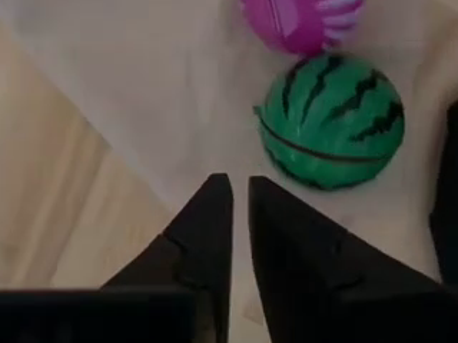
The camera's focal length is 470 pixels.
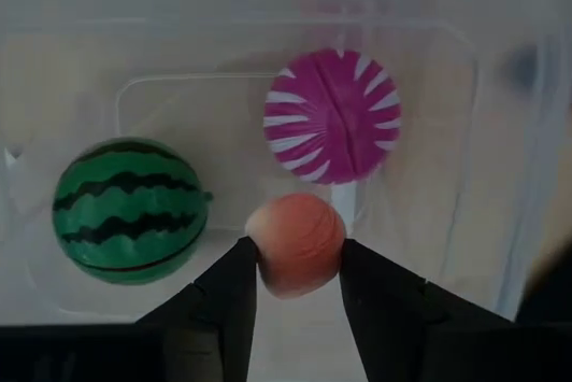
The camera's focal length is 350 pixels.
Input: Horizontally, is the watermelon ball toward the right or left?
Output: left
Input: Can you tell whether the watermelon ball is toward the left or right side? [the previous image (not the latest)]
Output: right
